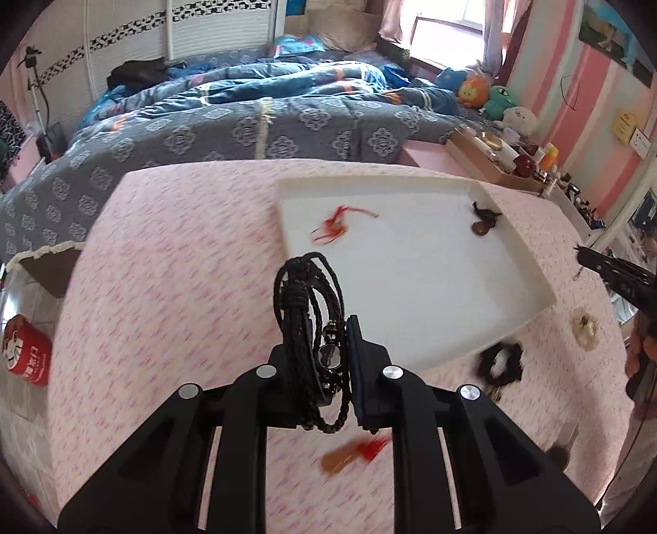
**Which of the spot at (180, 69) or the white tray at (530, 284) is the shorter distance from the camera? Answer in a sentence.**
Comparing the spot at (180, 69) with the white tray at (530, 284), the nearer to the camera is the white tray at (530, 284).

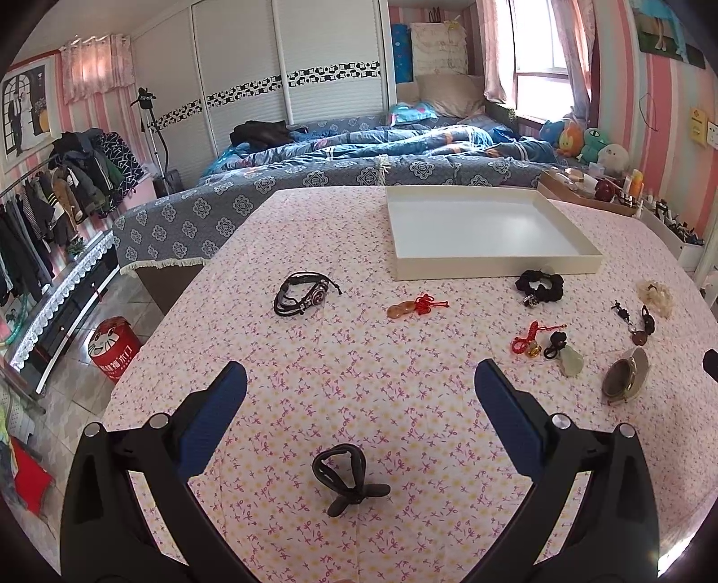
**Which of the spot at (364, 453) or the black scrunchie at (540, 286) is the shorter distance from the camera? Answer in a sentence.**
Comparing the spot at (364, 453) with the black scrunchie at (540, 286), the nearer to the camera is the spot at (364, 453).

